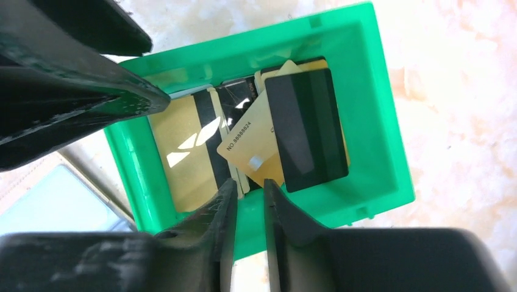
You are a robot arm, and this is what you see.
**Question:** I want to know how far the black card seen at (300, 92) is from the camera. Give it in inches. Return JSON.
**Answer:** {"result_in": 8}

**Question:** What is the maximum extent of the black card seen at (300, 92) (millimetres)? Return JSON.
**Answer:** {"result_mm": 83}

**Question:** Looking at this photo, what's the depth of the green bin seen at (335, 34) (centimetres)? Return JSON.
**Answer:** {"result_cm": 16}

